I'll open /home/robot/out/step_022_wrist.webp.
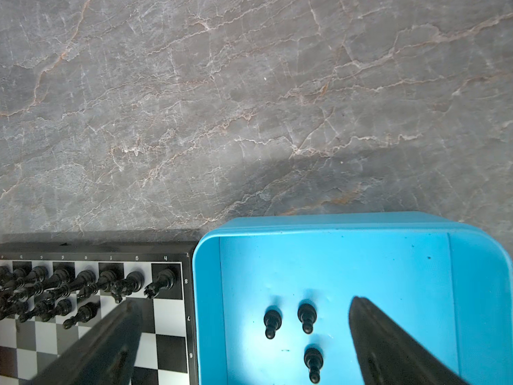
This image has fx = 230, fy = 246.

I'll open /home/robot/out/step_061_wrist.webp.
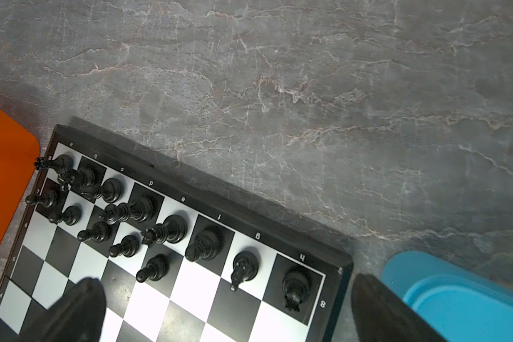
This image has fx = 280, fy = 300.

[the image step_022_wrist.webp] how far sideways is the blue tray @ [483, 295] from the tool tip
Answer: Just about 14.6 cm to the right.
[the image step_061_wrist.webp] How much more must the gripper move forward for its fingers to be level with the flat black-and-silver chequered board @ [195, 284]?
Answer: Around 7.5 cm forward.
